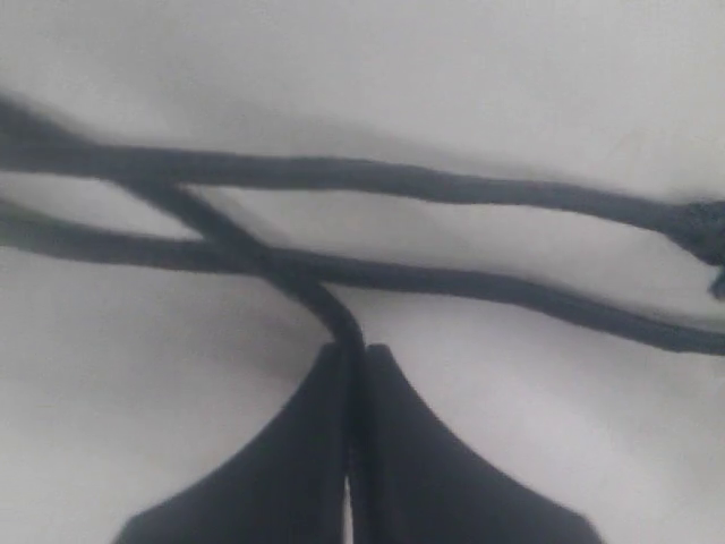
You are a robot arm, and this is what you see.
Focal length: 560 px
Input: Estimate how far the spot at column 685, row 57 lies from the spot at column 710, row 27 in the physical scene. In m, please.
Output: approx. 0.01 metres
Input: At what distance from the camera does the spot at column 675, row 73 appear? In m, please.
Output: approx. 0.14 metres
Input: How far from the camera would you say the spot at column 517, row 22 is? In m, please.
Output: approx. 0.13 metres
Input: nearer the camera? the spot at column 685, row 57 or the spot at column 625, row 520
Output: the spot at column 685, row 57
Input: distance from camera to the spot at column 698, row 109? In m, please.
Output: approx. 0.14 metres
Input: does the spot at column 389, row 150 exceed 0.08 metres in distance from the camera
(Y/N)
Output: Y
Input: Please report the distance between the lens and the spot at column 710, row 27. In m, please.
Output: approx. 0.14 metres
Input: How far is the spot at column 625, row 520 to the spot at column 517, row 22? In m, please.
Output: approx. 0.14 metres
